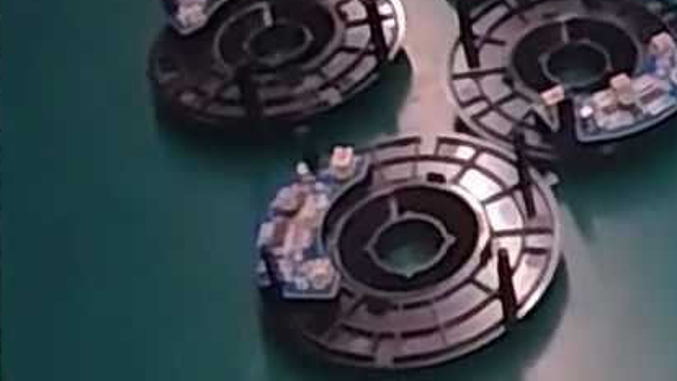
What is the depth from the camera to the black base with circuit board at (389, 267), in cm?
41.6
